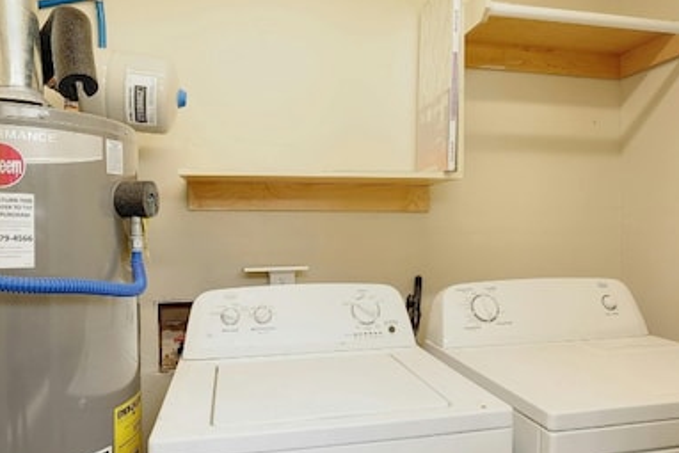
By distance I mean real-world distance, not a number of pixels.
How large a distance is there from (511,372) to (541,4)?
1394 millimetres

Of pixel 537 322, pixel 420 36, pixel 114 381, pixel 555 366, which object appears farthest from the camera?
pixel 420 36

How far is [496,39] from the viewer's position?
1722mm

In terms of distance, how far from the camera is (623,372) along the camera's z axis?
3.64ft

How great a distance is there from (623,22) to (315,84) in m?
0.94

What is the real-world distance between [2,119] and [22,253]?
21 centimetres

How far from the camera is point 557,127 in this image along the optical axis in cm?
183

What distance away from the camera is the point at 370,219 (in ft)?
5.50

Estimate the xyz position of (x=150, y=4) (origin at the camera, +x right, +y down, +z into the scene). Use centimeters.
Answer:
(-58, -68, 154)

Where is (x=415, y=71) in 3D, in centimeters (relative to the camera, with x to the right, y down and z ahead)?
(26, -52, 171)

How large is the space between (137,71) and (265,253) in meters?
0.65

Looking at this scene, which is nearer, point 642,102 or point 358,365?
point 358,365

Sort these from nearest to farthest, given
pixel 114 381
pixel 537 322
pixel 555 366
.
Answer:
pixel 114 381
pixel 555 366
pixel 537 322

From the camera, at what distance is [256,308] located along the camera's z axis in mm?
1269

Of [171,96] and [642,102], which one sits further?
[642,102]

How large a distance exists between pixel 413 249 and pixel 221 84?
836 mm

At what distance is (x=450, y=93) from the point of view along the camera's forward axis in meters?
1.38

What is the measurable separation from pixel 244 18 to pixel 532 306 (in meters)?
1.26

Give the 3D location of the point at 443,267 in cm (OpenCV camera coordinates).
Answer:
(37, 15, 171)

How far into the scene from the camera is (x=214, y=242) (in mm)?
1560

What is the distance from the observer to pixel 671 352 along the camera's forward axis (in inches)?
50.7

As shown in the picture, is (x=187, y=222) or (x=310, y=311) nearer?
(x=310, y=311)

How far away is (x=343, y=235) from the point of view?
1655 millimetres
